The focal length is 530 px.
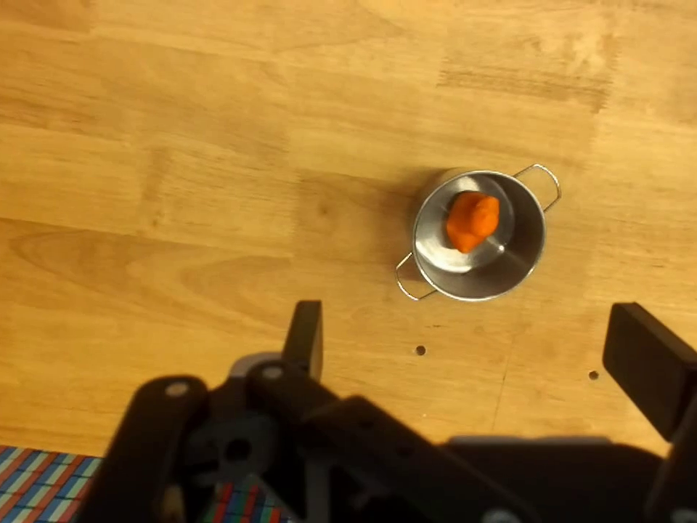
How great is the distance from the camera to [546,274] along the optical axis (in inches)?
17.74

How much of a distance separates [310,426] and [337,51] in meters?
0.372

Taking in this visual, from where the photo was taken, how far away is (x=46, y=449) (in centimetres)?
51.1

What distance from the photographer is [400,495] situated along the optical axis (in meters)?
0.075

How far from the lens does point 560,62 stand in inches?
16.04

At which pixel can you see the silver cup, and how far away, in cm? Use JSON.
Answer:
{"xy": [496, 282], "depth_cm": 42.4}

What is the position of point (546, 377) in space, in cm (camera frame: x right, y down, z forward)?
(17.8, 10.4, 47.4)

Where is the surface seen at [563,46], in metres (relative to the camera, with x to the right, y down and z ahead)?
(0.164, -0.164, 0.404)

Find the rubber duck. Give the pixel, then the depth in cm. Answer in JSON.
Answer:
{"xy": [471, 221], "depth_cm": 38.9}

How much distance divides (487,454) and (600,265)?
404 millimetres

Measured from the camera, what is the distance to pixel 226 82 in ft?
1.385

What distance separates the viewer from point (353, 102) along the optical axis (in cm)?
42.1

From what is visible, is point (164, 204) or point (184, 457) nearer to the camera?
point (184, 457)

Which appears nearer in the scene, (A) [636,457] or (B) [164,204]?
(A) [636,457]

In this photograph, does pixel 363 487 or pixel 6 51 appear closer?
pixel 363 487

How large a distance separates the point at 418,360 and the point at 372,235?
121mm

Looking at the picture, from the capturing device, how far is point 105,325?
0.479 metres

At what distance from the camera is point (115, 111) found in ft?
1.417

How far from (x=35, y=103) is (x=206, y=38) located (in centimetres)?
14.8
